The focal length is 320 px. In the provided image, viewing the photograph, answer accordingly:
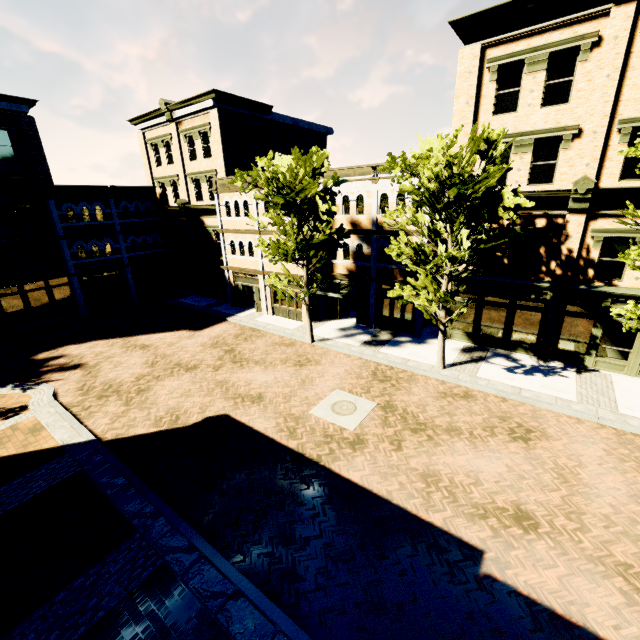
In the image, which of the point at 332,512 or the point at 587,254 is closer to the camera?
the point at 332,512

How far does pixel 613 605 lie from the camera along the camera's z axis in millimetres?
6582

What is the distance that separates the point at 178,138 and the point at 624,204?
2796 cm

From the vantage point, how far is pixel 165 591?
701 centimetres

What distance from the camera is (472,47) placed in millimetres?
13969

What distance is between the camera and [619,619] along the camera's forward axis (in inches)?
251

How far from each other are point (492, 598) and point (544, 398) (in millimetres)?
8802

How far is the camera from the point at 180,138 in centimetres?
2511

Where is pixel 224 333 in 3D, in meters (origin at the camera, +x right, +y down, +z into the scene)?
(-6.38, 0.90, 21.38)

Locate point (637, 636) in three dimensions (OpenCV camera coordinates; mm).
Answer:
(6066, 6046, 6113)

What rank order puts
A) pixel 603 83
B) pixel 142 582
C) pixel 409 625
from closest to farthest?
pixel 409 625, pixel 142 582, pixel 603 83

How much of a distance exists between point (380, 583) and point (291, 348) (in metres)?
12.8

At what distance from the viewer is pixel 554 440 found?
11.0 m

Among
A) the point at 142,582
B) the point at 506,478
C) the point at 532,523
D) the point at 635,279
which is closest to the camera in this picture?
the point at 142,582

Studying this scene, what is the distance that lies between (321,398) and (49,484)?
9.46 metres

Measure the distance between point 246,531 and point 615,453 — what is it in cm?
1175

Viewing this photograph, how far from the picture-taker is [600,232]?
1345 centimetres

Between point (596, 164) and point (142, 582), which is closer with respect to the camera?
point (142, 582)

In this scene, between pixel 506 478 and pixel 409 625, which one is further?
pixel 506 478

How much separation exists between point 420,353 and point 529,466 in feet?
25.7

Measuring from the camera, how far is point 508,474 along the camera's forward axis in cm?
976

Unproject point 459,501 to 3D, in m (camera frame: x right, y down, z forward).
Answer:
(3.90, 5.08, 8.95)

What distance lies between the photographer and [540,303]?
15.6 m
